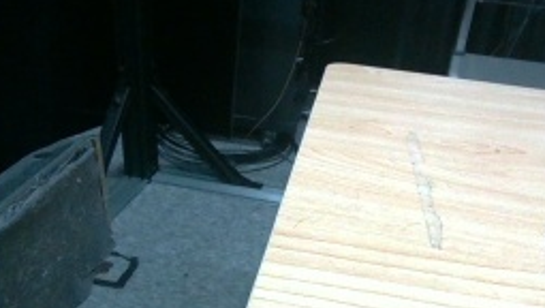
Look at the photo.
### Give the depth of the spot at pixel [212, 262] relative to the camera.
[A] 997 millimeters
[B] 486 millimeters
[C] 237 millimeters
A

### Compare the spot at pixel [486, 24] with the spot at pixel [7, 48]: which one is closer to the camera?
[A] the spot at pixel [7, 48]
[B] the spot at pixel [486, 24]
A

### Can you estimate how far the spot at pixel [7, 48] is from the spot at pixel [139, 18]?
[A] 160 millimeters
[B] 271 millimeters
B

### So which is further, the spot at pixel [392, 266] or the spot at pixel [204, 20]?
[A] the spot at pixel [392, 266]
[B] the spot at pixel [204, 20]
B

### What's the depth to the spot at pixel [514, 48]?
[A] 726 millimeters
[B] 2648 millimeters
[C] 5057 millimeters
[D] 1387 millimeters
D

